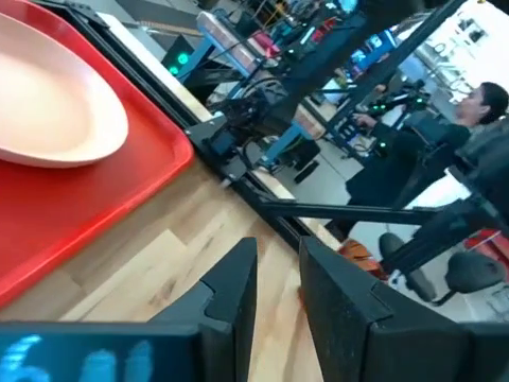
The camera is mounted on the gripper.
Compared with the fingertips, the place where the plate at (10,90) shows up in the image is higher.
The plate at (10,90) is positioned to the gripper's left.
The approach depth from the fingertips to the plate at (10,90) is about 0.316m.
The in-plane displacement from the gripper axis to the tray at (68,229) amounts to 0.189m left and 0.092m down.
